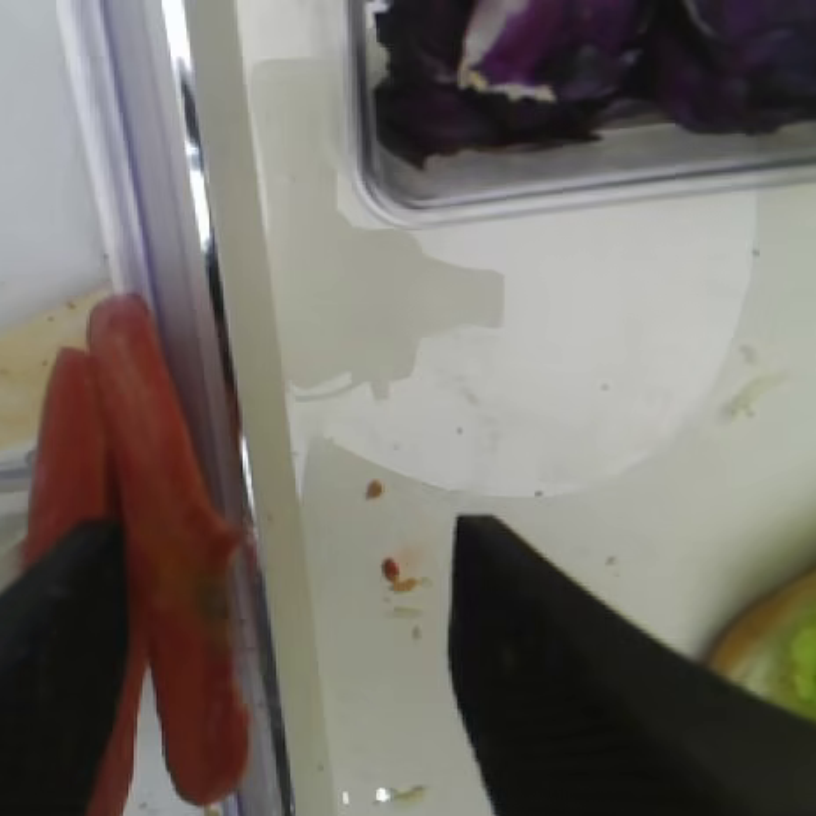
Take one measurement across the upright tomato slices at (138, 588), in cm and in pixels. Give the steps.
True span ≈ 8.3 cm
Edges: (88, 325), (177, 792)
Span in pixels = sqrt((177 - 88)^2 + (792 - 325)^2) = 475 px
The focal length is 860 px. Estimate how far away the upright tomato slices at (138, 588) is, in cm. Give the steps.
Depth = focal length * true span / span in pixels = 860 * 8.3 / 475 = 15.0 cm
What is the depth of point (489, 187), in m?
0.170
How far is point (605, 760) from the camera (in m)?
0.069
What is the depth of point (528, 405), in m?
0.183
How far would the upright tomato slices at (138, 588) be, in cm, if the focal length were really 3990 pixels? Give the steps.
Depth = focal length * true span / span in pixels = 3990 * 8.3 / 475 = 69.7 cm
